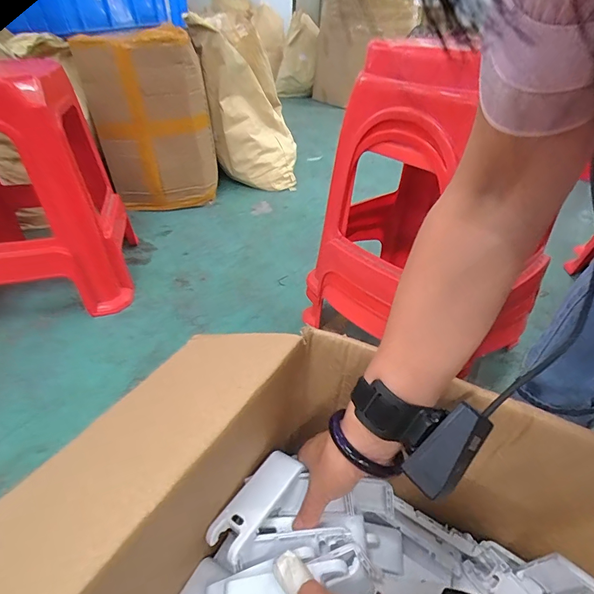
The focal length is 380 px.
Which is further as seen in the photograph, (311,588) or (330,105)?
(330,105)

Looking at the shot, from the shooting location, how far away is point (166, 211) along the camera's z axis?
1347 mm

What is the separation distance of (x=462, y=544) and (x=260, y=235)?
3.147 feet

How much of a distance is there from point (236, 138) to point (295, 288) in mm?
721

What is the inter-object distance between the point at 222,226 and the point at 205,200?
0.686 ft

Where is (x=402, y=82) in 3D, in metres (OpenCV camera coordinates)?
(0.149, -0.301, 0.532)

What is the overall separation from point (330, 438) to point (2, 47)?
5.082ft

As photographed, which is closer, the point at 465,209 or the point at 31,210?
the point at 465,209

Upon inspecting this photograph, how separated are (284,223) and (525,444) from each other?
1.039 metres

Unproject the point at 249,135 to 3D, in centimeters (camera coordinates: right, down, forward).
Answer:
(-17.5, -60.1, 140.3)

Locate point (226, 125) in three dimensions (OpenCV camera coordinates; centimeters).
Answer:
(-25.1, -61.4, 135.2)

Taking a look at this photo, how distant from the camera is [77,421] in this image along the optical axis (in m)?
0.658

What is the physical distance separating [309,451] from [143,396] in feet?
0.590

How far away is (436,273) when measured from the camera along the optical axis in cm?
26.4

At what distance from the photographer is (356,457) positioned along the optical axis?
1.016ft

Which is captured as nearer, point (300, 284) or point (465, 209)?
point (465, 209)

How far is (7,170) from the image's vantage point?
1214 millimetres

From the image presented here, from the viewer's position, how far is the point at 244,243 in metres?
1.146

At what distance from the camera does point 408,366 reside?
0.283m

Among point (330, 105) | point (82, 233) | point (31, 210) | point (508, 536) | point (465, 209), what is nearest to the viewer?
point (465, 209)

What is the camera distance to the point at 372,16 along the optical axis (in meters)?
2.156

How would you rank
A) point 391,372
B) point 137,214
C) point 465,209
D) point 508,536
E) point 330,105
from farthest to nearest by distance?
point 330,105 → point 137,214 → point 508,536 → point 391,372 → point 465,209

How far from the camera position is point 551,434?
0.997 ft
